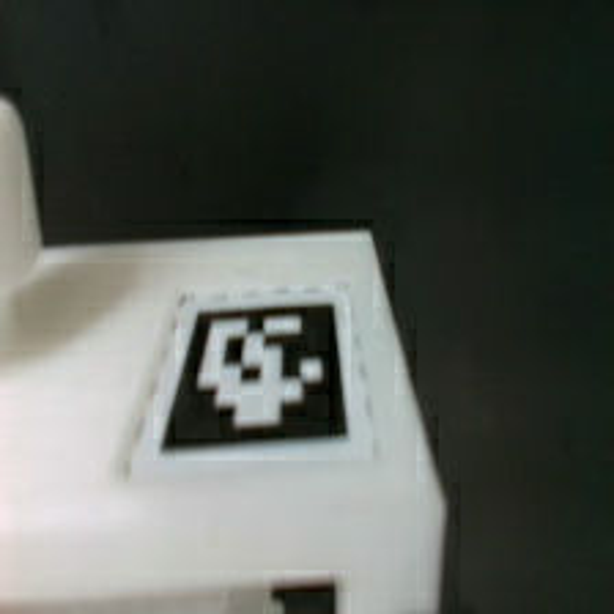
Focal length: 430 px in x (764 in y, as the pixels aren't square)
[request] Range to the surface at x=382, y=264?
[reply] around 5.1 inches
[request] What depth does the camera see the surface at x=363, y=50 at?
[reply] around 4.6 inches
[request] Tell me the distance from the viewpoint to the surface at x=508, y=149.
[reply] around 4.8 inches
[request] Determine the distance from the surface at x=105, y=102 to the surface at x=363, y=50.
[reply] around 2.8 inches
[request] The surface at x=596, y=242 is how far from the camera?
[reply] around 5.1 inches
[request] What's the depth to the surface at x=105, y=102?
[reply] around 4.6 inches
